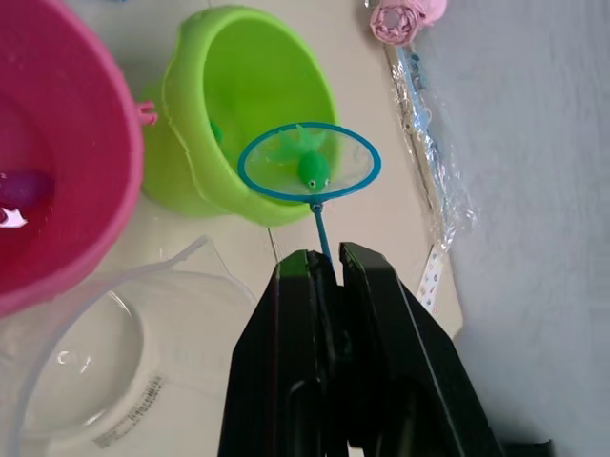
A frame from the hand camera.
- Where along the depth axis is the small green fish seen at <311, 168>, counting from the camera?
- about 18.9 centimetres
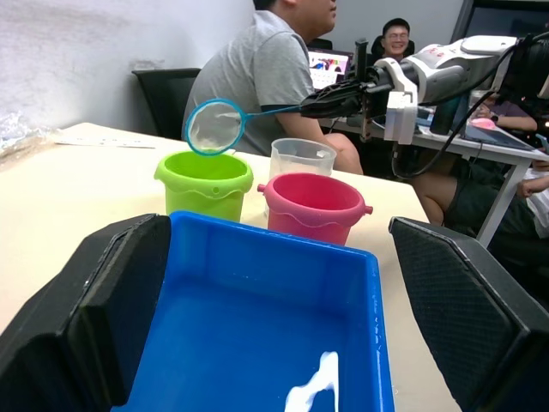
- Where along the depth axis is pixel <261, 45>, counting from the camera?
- about 87.8 centimetres
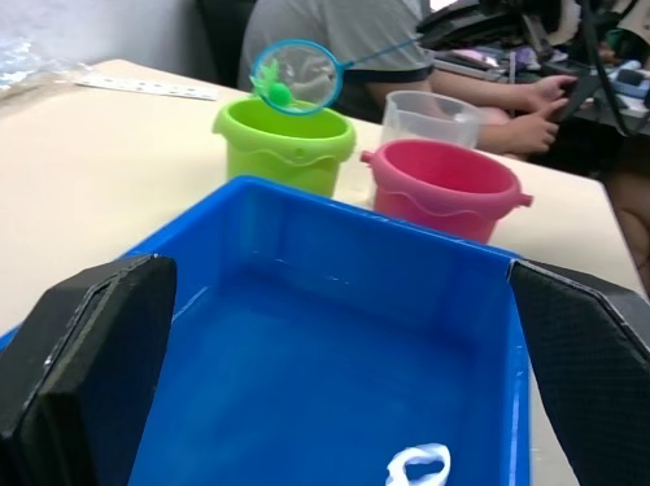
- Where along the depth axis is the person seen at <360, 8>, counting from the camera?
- about 87.0 centimetres
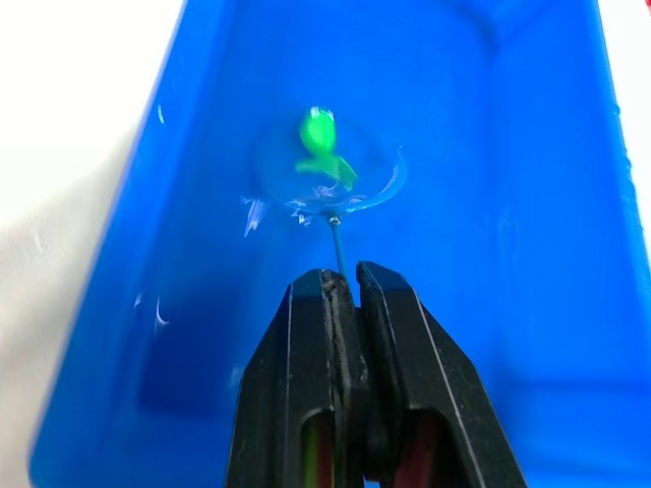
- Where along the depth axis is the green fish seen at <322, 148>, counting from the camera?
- about 18.4 centimetres
